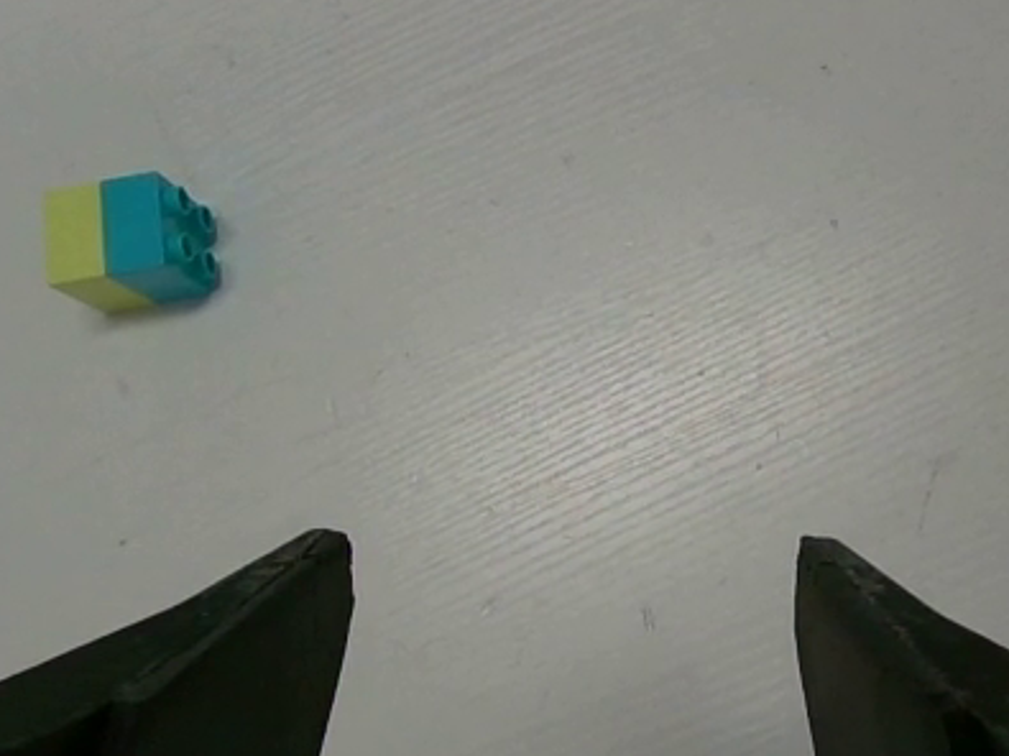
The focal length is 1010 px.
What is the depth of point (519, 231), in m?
0.332
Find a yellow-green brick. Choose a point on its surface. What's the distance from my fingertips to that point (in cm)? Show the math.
Where the fingertips would meet: at (568, 554), depth ≈ 14.9 cm
Yellow-green brick: at (75, 246), depth ≈ 31.2 cm
Ahead = object depth - fingertip depth = 31.2 - 14.9 = 16.3 cm
Right of the fingertips ≈ -16.0 cm
Down from the fingertips ≈ -7.8 cm
Total distance = sqrt(ahead^2 + right^2 + down^2) = sqrt(16.3^2 + (-16.0)^2 + (-7.8)^2) = 24.1 cm
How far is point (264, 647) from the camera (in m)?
0.115
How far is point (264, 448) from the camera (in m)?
0.328
